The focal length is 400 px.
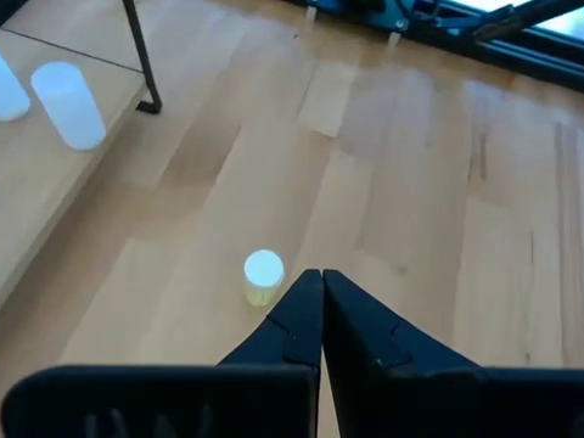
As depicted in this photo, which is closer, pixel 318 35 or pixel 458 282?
pixel 458 282

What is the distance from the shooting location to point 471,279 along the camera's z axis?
351 millimetres

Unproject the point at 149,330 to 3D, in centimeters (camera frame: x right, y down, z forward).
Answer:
(-10.9, 8.5, 29.5)

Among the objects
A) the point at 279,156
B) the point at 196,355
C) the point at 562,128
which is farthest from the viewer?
the point at 562,128

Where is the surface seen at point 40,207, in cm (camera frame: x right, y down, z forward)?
(-18.4, -0.8, 28.2)

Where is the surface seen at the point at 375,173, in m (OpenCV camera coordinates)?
(0.082, -0.045, 0.392)

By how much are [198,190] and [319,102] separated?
16.6cm

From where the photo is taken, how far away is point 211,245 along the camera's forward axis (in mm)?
334

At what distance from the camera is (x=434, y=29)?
0.478m

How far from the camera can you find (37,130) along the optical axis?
1.018 ft

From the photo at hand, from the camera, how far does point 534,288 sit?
356mm

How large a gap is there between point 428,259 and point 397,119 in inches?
6.40

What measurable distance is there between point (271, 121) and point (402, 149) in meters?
0.138

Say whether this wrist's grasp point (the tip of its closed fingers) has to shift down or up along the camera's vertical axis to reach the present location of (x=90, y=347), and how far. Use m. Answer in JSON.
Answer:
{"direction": "down", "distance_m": 0.074}

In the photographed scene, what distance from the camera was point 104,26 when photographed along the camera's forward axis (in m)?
0.438

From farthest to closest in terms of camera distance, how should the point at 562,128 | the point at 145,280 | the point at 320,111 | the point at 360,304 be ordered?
the point at 562,128, the point at 320,111, the point at 145,280, the point at 360,304

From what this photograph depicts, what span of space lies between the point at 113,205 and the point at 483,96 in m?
0.422

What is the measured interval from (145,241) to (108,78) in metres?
0.148

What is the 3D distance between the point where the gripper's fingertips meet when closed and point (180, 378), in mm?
77

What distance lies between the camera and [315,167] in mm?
387

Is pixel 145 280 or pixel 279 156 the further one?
pixel 279 156

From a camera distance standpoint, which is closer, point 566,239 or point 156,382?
point 156,382

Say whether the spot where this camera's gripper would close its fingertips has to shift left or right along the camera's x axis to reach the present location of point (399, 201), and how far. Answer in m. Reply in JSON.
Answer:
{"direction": "right", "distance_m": 0.095}

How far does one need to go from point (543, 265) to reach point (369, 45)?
1.024 feet

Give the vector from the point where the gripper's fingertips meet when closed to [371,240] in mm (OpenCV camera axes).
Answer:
(64, -1, 247)

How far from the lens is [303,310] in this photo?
3.06 inches

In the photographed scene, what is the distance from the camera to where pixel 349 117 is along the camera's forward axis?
423 millimetres
